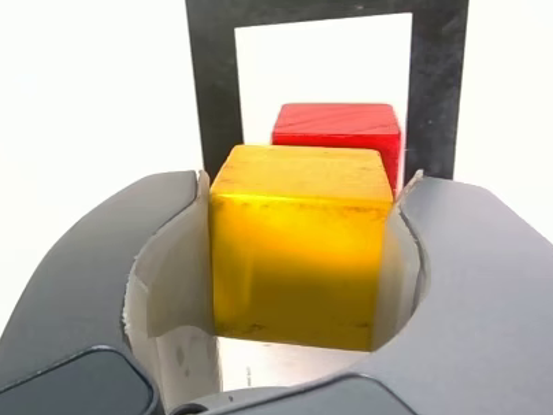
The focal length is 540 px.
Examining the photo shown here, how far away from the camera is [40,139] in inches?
8.77

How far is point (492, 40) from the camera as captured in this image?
0.192 m

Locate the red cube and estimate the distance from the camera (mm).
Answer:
(340, 132), 170 mm

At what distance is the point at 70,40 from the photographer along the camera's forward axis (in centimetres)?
20.4

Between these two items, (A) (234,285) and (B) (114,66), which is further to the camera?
(B) (114,66)

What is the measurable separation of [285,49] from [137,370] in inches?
6.09

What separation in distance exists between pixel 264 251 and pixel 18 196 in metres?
0.171

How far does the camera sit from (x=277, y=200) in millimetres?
108

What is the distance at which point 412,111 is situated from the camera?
20.4 cm

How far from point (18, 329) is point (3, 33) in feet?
0.570

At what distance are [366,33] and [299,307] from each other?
11.8cm

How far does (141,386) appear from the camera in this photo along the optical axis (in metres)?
0.066

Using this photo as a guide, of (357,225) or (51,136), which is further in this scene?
(51,136)

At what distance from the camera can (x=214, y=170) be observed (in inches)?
8.69

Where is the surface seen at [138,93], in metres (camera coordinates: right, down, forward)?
(-0.055, -0.045, 0.211)

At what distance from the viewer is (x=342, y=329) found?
11.5cm

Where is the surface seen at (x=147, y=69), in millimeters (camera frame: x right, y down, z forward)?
(-51, -54, 206)

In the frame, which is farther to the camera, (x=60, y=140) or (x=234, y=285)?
(x=60, y=140)
